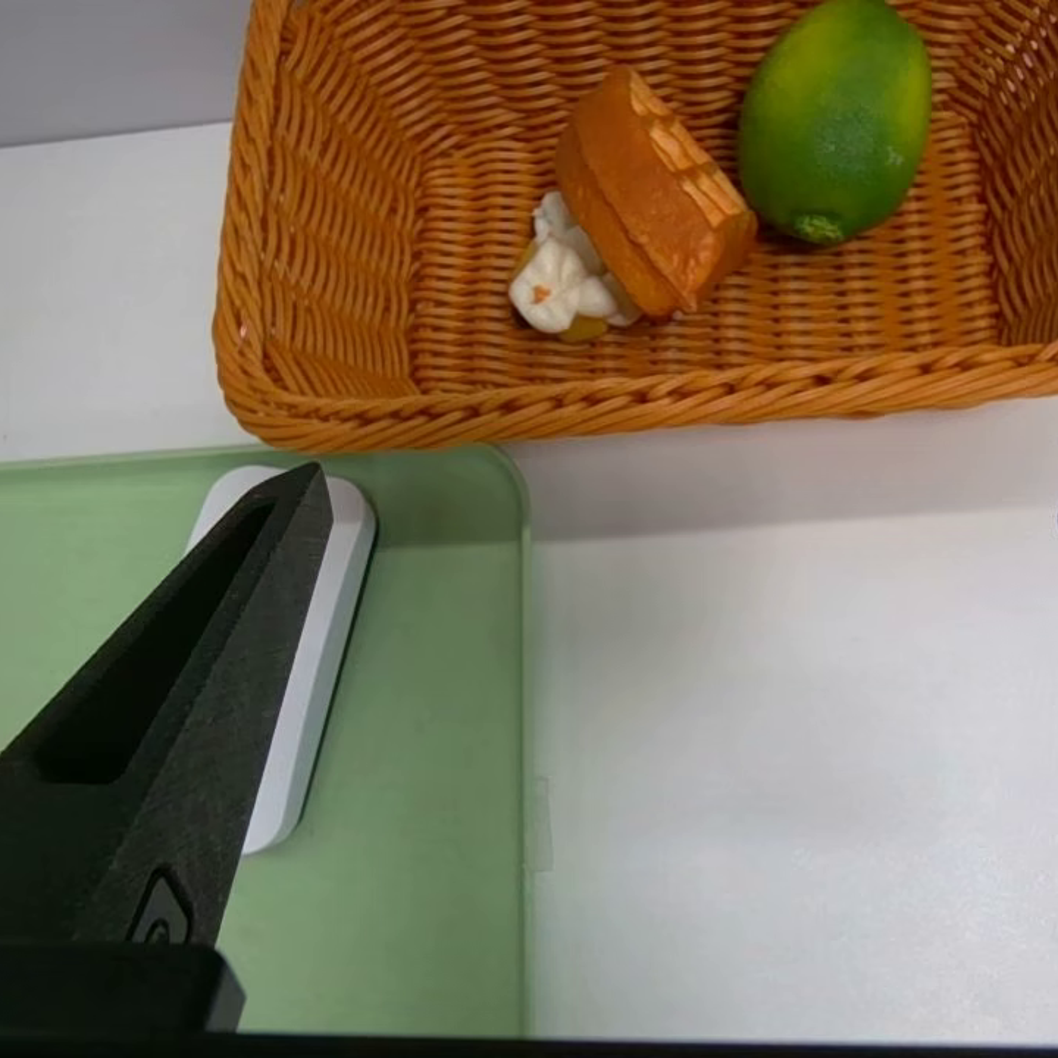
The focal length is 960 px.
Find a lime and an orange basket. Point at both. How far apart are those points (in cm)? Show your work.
Lime: pixel (833, 115), depth ≈ 30.8 cm
Orange basket: pixel (1030, 288), depth ≈ 33.1 cm
Gap in the image plane ≈ 9.0 cm
Depth gap = 33.1 - 30.8 = 2.3 cm
Distance = sqrt(gap in the image plane^2 + depth gap^2) = sqrt(9.0^2 + 2.3^2) = 9.3 cm
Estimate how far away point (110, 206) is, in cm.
42.4
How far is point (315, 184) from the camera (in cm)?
33.8
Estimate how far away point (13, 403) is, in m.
0.40
